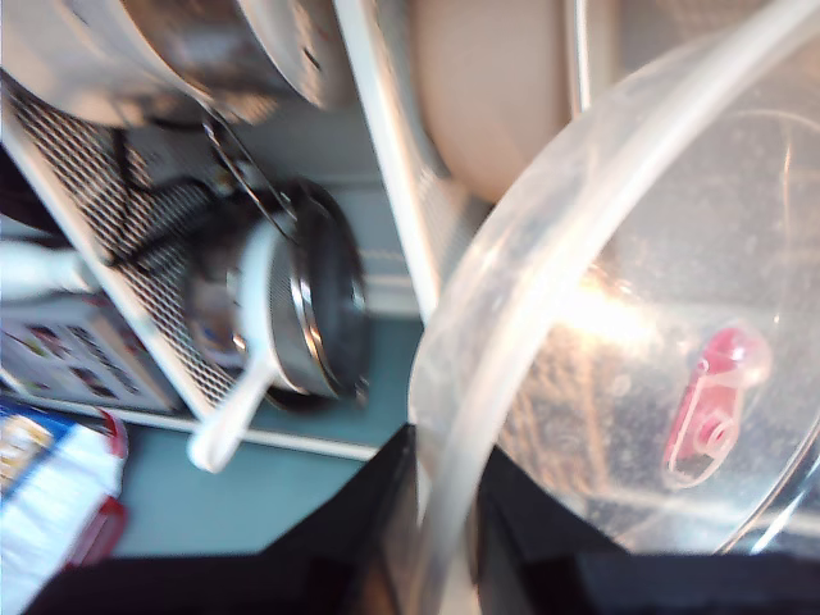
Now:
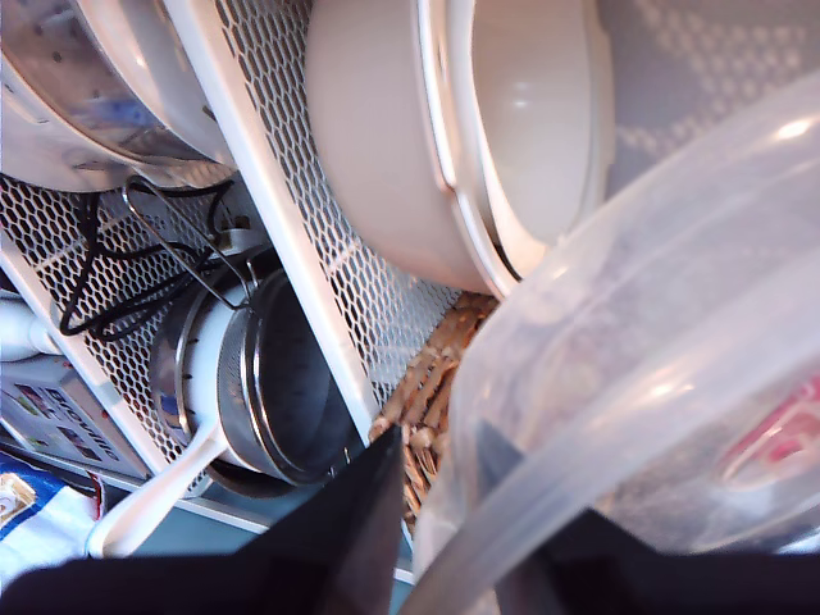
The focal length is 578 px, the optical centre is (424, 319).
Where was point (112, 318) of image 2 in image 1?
[147, 251]
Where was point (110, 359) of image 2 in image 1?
[145, 292]
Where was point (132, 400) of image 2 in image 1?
[165, 332]
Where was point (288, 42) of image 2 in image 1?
out of view
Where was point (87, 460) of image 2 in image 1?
[98, 399]
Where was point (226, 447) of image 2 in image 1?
[277, 372]
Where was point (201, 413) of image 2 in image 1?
[252, 340]
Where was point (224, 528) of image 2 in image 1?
[250, 450]
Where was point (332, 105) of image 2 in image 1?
[464, 45]
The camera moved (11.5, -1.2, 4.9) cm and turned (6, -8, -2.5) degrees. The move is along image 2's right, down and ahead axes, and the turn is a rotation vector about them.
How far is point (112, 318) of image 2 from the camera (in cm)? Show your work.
Match in image 1: (147, 251)
Lens distortion: small
Without the rotation = (147, 251) rotated by (-6, 8, 2.5) degrees = (244, 304)
Disparity in x = 244 - 112 = 132 px
Pixels from centre = 244 - 424 = -180 px
Depth = (focal length · move right - pixels from centre · move ahead) / disparity = (578 · 11.5 - (-180) · 4.9) / 132 = (6647 - (-882)) / 132 = 7529 / 132 = 57.0 cm
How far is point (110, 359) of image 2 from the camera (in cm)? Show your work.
Match in image 1: (145, 292)
Lens distortion: small
Without the rotation = (145, 292) rotated by (-6, 8, 2.5) degrees = (239, 343)
Disparity in x = 239 - 110 = 129 px
Pixels from centre = 239 - 424 = -185 px
Depth = (focal length · move right - pixels from centre · move ahead) / disparity = (578 · 11.5 - (-185) · 4.9) / 129 = (6647 - (-906.5)) / 129 = 7553.5 / 129 = 58.6 cm
